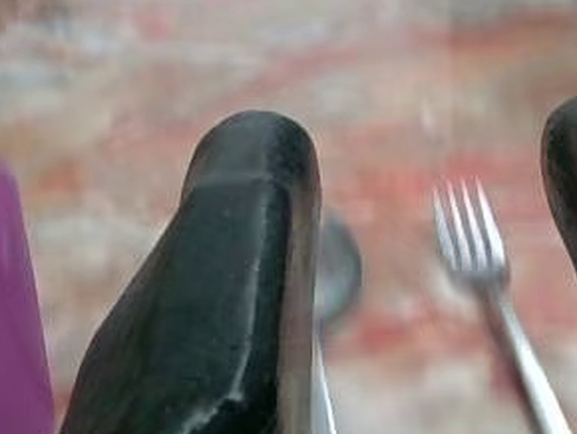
Tell me how far into the scene the point at (408, 375) sits, measured from the camera.
roughly 0.248 m
Distance of the point at (118, 104) from the lens?
roughly 0.529 m
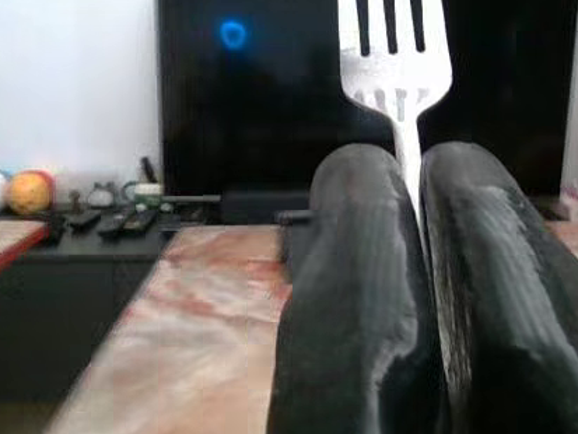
Tell me how far into the scene the point at (272, 259) sits, measured from the camera.
roughly 0.713 m
Distance of the point at (249, 366) from the lens?
roughly 0.458 m
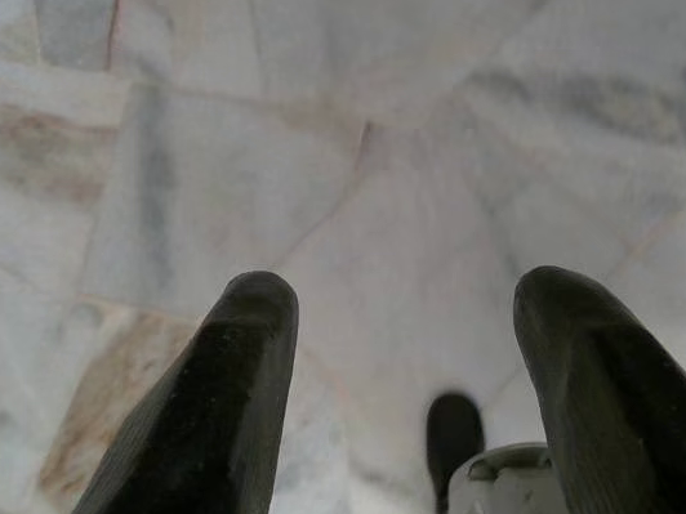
Tell me how far into the scene the point at (436, 326) sits, measured from the camera.
roughly 0.653 m
Distance of the point at (411, 156) from the lens?
roughly 0.693 m
